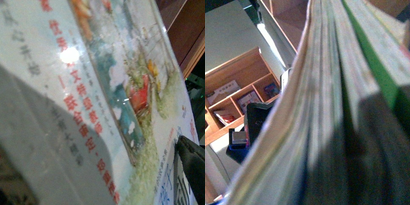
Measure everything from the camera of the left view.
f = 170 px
Tell me which way, left or right, the TCP should go for the thin paperback at (94, 85). For the thin paperback at (94, 85), it's left.
up or down, gripper frame, gripper line to the thin paperback at (94, 85), how far Moving 4.5 cm up aligns it.
